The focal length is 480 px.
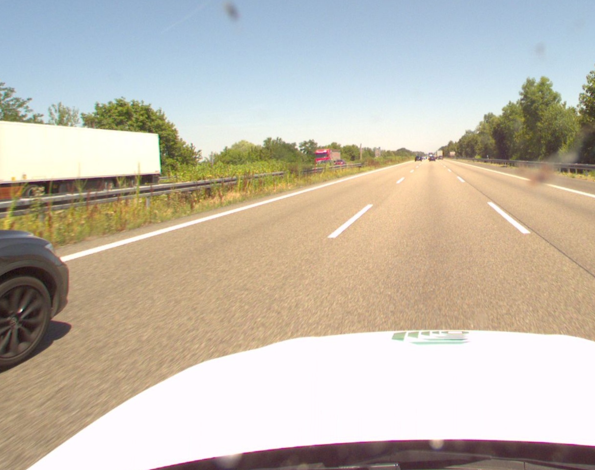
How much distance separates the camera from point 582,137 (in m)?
35.8

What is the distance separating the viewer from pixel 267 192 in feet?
69.0

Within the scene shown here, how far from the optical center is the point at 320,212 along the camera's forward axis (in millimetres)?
13654

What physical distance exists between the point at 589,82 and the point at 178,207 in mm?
29422

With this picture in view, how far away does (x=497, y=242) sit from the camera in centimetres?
756

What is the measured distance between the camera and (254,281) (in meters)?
6.26

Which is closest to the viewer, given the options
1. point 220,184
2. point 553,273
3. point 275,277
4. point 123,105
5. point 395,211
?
point 553,273

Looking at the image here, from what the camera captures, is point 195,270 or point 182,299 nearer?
point 182,299

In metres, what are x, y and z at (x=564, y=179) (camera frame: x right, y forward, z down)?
(14.44, 23.44, -2.70)

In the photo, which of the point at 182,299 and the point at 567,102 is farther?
the point at 567,102

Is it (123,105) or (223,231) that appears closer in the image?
(223,231)

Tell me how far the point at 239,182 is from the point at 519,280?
1559 cm

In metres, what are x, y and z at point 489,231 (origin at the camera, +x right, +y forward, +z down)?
(3.63, 8.67, 0.01)

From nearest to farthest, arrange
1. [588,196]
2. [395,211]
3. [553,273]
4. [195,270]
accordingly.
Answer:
1. [553,273]
2. [195,270]
3. [395,211]
4. [588,196]

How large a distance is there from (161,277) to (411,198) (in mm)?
11012

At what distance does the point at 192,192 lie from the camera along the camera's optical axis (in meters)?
18.2

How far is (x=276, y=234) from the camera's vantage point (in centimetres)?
999

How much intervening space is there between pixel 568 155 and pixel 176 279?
37860 mm

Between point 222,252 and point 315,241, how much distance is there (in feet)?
5.19

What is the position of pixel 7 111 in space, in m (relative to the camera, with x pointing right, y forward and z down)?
(-21.88, 43.24, -9.96)

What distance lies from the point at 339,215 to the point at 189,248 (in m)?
4.55

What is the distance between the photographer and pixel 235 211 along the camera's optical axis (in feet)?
48.4

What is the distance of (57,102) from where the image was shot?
58.9 meters
